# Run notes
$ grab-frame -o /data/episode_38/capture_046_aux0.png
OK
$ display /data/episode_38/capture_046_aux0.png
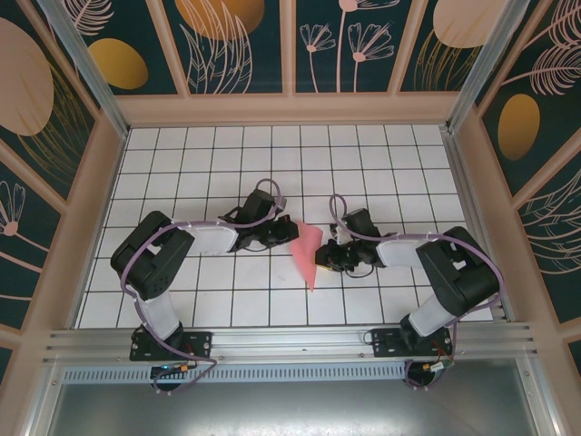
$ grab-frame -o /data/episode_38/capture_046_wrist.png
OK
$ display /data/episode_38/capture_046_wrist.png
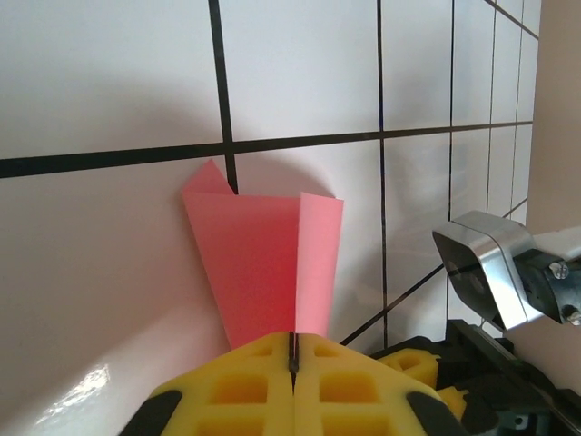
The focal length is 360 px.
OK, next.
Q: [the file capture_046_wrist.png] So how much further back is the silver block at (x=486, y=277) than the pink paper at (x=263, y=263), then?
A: 2.4 cm
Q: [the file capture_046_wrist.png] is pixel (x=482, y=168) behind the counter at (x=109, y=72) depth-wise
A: yep
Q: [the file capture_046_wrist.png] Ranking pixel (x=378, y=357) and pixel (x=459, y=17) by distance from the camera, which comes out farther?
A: pixel (x=459, y=17)
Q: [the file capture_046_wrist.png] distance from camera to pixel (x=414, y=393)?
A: 6.3 cm
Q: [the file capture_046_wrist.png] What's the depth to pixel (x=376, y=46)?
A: 17.6 cm
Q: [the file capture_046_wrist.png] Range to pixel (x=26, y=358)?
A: 8.2 cm
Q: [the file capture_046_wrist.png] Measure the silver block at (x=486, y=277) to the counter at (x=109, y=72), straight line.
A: 15.0 cm
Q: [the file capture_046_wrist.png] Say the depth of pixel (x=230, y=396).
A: 7.3 cm
